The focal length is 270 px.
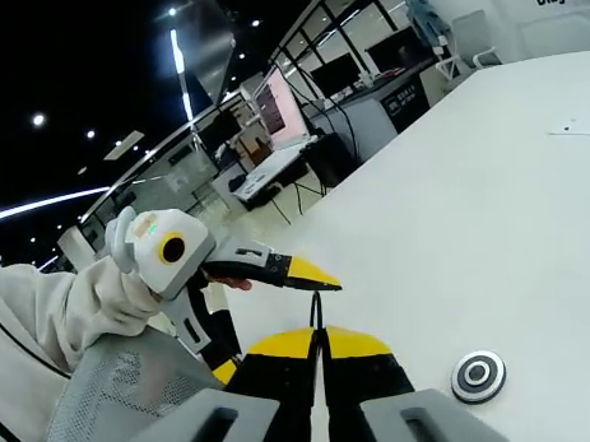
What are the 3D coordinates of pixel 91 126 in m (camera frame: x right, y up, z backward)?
(-3.321, 1.420, -3.236)

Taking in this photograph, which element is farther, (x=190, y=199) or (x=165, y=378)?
(x=190, y=199)

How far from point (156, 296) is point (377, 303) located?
241mm

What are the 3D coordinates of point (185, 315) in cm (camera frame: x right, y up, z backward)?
(-9.7, -8.4, -21.6)

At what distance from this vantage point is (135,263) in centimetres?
20.3

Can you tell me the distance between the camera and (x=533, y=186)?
0.797ft

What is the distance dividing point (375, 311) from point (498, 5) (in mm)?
2355

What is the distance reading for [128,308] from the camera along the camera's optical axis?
0.832ft

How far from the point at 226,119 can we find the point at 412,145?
3.63 m

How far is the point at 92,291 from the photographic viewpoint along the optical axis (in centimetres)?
24.0

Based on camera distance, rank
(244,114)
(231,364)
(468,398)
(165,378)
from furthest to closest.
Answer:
(244,114)
(165,378)
(231,364)
(468,398)

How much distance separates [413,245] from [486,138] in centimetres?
28.5

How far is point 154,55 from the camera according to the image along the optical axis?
276.7cm

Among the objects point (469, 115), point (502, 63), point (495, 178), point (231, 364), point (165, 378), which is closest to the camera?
point (231, 364)

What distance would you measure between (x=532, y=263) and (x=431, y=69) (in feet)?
7.87

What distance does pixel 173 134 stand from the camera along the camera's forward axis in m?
4.77

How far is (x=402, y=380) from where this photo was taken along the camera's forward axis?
0.06m

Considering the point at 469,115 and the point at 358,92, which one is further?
the point at 358,92

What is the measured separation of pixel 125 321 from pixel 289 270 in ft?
0.70

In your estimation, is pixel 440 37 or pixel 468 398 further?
pixel 440 37

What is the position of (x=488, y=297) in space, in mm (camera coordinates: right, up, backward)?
(178, -76, -197)

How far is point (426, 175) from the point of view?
44.2 centimetres

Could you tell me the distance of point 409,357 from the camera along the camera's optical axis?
0.683 ft
